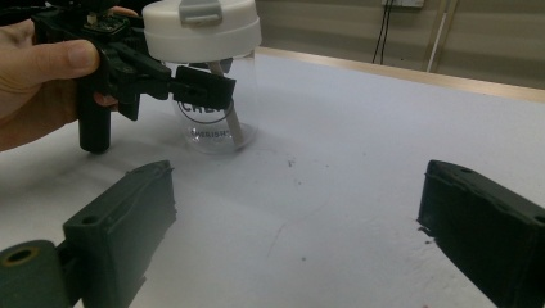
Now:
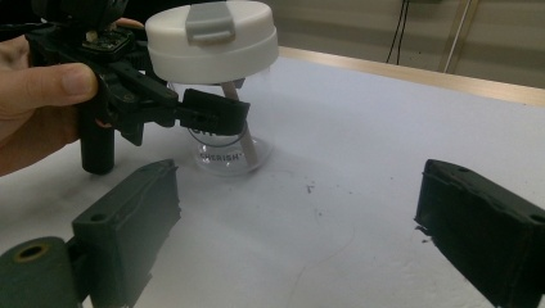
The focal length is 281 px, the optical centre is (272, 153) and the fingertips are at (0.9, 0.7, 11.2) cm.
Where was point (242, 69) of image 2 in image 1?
[228, 50]
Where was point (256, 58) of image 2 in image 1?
[241, 40]
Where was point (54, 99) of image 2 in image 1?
[61, 72]
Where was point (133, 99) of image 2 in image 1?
[131, 71]
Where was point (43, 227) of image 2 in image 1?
[41, 203]
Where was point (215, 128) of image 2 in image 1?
[204, 102]
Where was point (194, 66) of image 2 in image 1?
[186, 45]
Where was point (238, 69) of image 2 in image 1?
[225, 50]
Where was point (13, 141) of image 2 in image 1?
[19, 117]
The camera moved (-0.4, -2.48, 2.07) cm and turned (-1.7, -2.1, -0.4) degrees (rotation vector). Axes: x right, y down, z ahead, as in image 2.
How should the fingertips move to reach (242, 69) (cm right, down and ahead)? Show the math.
Match in image 1: (228, 50)
Lens distortion: small
Corrected for the turn = (228, 50) rotated by (1.7, 2.1, 0.4) degrees = (239, 41)
Disparity in y = 41 − 69 = -28 px
Pixels from centre = 41 − 153 = -112 px
Depth = (focal length × move down − pixels from centre × move ahead) / disparity = (281 × (-2.48) − (-112) × 2.07) / (-28) = (-696.88 − (-231.84)) / (-28) = -465.04 / (-28) = 16.6 cm
Right of the camera = (x − centre x) × depth / focal length = (242 − 272) × 16.6 / 281 = -1.8 cm
Down from the camera = (y − centre y) × depth / focal length = (69 − 153) × 16.6 / 281 = -5.0 cm
Offset = (right, down, depth) − fingertips = (-1.8, -5.0, 16.6) − (0.9, 0.7, 11.2) = (-2.7, -5.7, 5.4) cm
Is that point where the fingertips would close? no
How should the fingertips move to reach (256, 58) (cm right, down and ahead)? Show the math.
Match in image 1: (241, 40)
Lens distortion: small
Corrected for the turn = (241, 40) rotated by (1.7, 2.1, 0.4) degrees = (252, 30)
Disparity in y = 30 − 58 = -28 px
Pixels from centre = 30 − 153 = -123 px
Depth = (focal length × move down − pixels from centre × move ahead) / disparity = (281 × (-2.48) − (-123) × 2.07) / (-28) = (-696.88 − (-254.61)) / (-28) = -442.27 / (-28) = 15.8 cm
Right of the camera = (x − centre x) × depth / focal length = (256 − 272) × 15.8 / 281 = -0.9 cm
Down from the camera = (y − centre y) × depth / focal length = (58 − 153) × 15.8 / 281 = -5.3 cm
Offset = (right, down, depth) − fingertips = (-0.9, -5.3, 15.8) − (0.9, 0.7, 11.2) = (-1.8, -6.0, 4.6) cm
Is that point where the fingertips would close? no
